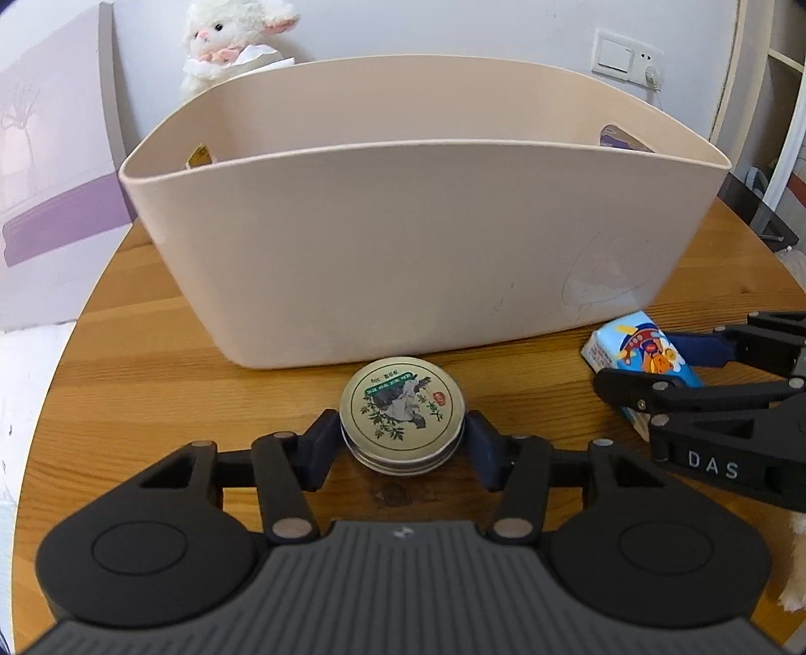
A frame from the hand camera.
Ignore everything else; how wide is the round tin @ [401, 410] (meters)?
0.048 metres.

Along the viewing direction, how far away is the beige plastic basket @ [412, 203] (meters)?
0.109 metres.

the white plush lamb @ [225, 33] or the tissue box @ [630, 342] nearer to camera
The tissue box.

